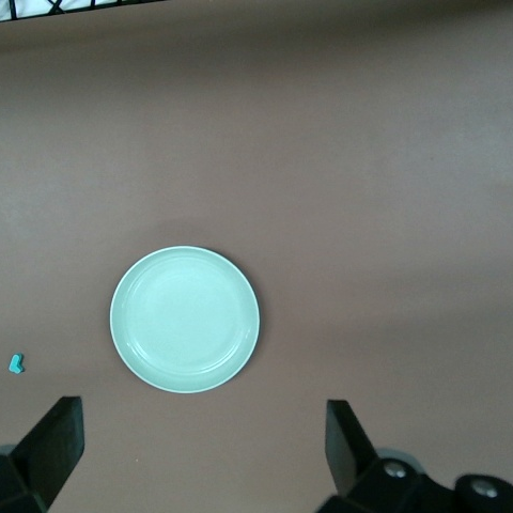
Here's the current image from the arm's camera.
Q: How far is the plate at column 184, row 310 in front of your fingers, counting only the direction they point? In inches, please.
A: 16
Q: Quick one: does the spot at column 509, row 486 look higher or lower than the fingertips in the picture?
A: Lower
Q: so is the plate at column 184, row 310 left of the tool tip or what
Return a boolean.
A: True
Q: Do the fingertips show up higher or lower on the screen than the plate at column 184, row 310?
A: Lower
